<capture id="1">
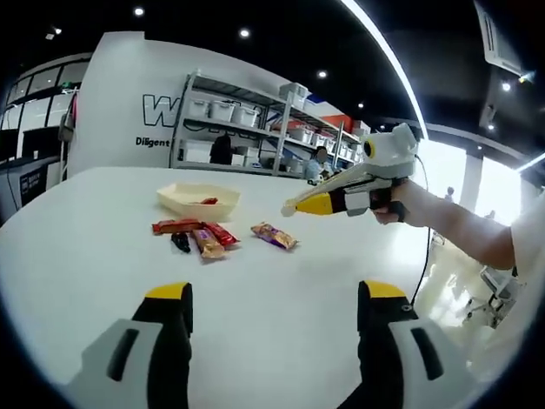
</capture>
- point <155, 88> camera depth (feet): 5.8
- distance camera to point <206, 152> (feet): 7.2
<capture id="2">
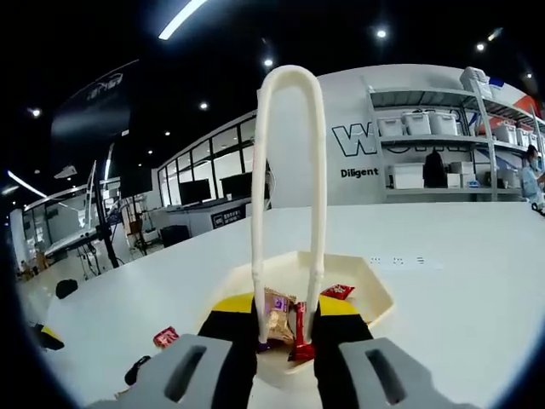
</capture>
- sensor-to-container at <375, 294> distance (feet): 0.5
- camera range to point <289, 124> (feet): 7.9
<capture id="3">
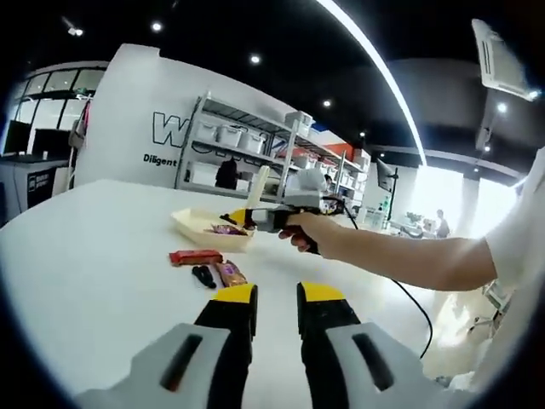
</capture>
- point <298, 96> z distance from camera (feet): 10.0
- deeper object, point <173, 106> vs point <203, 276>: point <173, 106>
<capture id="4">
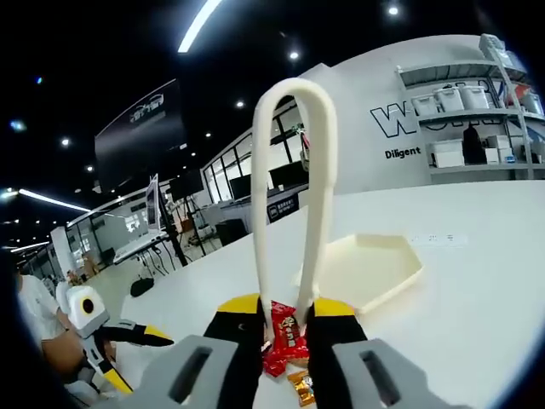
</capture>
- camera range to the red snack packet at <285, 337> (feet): 0.6
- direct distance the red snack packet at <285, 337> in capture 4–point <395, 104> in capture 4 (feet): 8.9
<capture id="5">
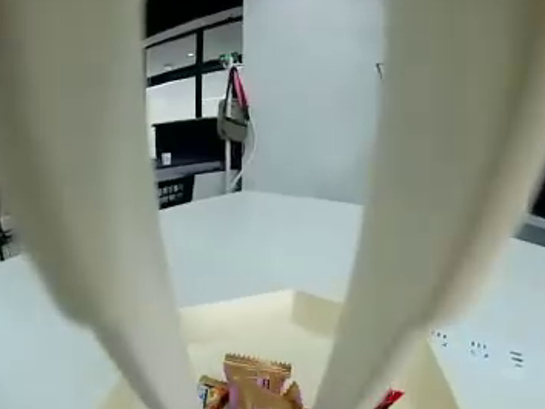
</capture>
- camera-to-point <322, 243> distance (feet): 1.7
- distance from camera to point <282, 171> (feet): 8.5
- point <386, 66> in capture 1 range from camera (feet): 6.4
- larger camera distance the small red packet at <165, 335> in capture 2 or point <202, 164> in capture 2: point <202, 164> in capture 2
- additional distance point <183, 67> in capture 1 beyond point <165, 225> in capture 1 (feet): 5.3
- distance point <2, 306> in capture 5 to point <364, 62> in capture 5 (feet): 8.4
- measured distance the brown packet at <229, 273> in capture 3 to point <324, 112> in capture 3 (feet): 13.4
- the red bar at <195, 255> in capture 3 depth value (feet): 0.8
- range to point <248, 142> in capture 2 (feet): 11.3
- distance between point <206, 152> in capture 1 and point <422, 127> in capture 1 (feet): 15.5
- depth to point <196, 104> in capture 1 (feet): 6.0
